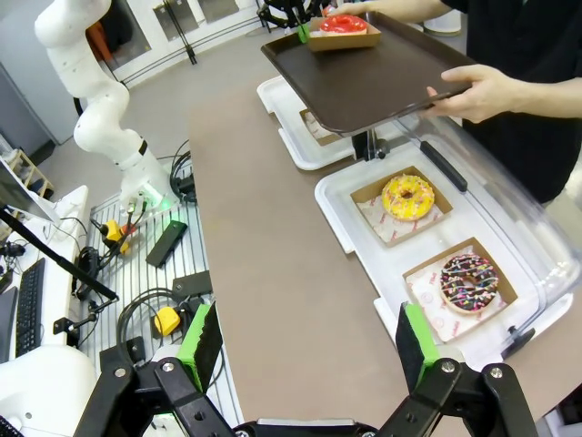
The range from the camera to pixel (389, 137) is 68.1 cm.
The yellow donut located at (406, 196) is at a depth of 57.3 cm.
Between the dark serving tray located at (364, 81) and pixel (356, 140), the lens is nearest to the dark serving tray located at (364, 81).
